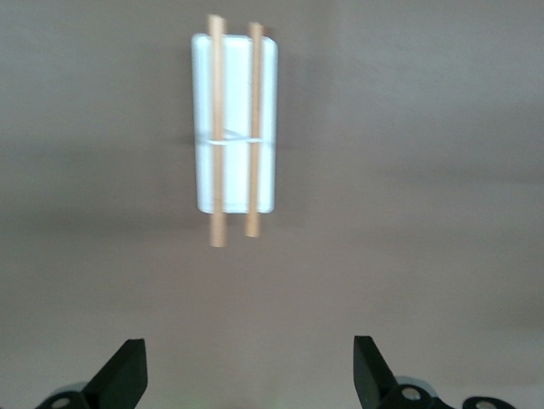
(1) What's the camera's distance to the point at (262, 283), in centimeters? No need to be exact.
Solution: ~57 centimeters.
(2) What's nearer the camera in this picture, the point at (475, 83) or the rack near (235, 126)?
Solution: The rack near (235, 126).
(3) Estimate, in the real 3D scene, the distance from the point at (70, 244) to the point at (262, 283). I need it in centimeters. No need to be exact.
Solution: ~30 centimeters.
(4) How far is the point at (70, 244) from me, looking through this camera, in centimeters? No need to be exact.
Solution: ~52 centimeters.
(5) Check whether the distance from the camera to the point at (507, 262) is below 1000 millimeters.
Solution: Yes.
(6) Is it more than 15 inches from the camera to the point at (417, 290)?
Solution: Yes.
